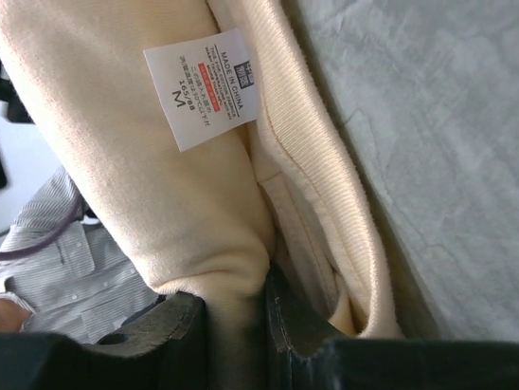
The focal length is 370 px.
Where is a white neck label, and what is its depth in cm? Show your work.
Position in the image: (202, 87)
Endpoints: (192, 41), (222, 133)
Apparent size = √((222 − 192)² + (133 − 41)²) = 97 px
Real size ≈ 2.6 cm
Distance from the camera = focal length × real size ÷ apparent size = 370 × 2.6 ÷ 97 = 9.9 cm
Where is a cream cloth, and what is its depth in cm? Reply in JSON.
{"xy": [103, 114], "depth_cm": 10.0}
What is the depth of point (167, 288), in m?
0.111
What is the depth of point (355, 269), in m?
0.095
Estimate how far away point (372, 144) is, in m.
0.065
